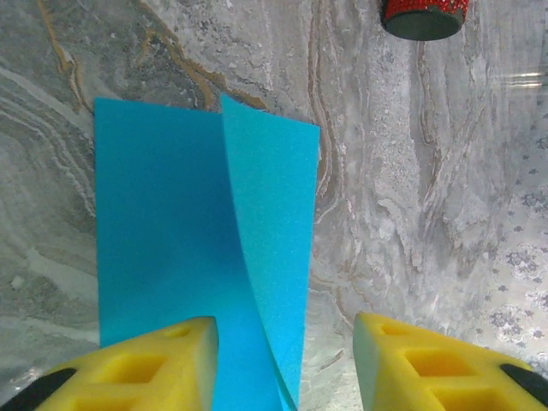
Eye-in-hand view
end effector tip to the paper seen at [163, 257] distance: 4.5 centimeters
